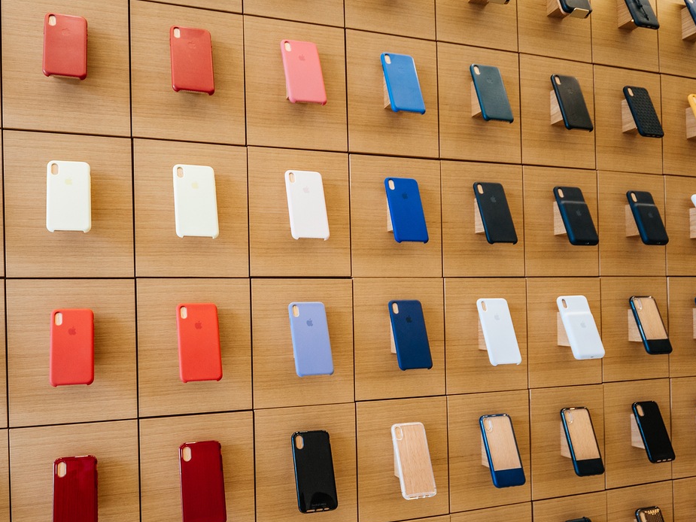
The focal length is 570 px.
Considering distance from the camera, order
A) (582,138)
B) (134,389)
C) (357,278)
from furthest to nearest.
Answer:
1. (582,138)
2. (357,278)
3. (134,389)

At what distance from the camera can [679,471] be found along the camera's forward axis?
2136mm

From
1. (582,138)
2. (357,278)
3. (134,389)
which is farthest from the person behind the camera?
(582,138)

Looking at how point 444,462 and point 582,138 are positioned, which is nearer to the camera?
point 444,462

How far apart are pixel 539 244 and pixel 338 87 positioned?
0.85m

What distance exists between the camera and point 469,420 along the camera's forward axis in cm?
181

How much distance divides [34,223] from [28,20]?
53 centimetres

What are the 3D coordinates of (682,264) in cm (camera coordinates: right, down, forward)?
(126, 2, 226)

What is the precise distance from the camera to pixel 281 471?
5.14ft

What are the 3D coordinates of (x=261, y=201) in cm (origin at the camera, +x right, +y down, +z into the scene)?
(-25, -17, 165)

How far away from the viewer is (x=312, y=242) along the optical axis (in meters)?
1.70

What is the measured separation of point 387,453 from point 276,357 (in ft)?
1.49

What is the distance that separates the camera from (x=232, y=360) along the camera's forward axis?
156cm

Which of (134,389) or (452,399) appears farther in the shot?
(452,399)

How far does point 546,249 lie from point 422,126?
0.60 meters

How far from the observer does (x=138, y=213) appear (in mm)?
1520

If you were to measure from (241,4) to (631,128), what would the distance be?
1.43 meters

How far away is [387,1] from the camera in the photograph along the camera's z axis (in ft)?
6.24

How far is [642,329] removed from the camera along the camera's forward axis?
202 cm

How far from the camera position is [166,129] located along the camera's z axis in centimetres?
158

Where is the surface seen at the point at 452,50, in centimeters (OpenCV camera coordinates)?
(33, -68, 197)

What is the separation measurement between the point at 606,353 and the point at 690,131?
0.94m
